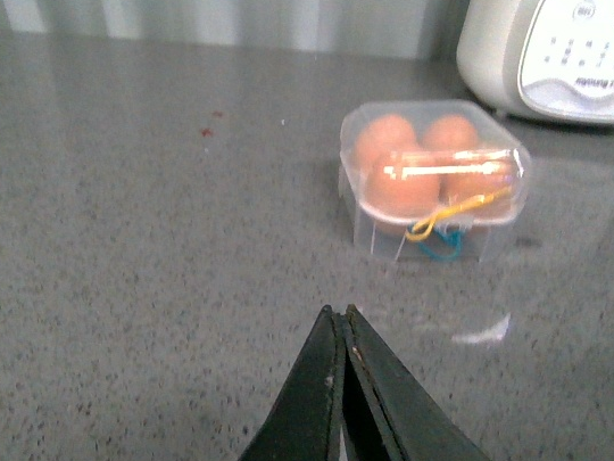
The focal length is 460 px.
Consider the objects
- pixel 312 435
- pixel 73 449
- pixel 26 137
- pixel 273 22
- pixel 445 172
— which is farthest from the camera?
pixel 273 22

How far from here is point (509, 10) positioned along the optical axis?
1.419ft

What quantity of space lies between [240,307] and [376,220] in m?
0.09

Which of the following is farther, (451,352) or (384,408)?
(451,352)

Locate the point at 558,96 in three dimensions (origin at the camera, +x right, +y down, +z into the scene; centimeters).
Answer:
(24.0, -12.8, 43.8)

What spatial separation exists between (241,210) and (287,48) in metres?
0.47

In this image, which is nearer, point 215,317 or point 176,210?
point 215,317

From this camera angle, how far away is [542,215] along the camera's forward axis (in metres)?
0.33

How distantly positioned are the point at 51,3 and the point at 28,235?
56.6 centimetres

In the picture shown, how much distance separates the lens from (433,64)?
68.0 cm

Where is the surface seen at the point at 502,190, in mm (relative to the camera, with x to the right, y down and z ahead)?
(107, -22, 253)

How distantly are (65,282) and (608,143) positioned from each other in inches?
19.34

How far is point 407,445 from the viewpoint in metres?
0.06

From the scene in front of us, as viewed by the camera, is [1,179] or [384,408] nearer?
[384,408]

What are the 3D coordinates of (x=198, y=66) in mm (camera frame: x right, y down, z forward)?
(-143, -215, 589)

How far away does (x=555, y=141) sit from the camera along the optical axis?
45.0cm

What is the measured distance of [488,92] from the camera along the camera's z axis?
483 millimetres

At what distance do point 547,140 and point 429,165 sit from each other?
268 mm

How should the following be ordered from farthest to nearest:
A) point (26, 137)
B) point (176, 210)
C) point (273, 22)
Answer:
point (273, 22) > point (26, 137) > point (176, 210)

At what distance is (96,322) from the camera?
21.5 cm

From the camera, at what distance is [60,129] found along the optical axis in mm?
392

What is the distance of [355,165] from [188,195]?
120mm

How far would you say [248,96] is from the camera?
1.632 feet
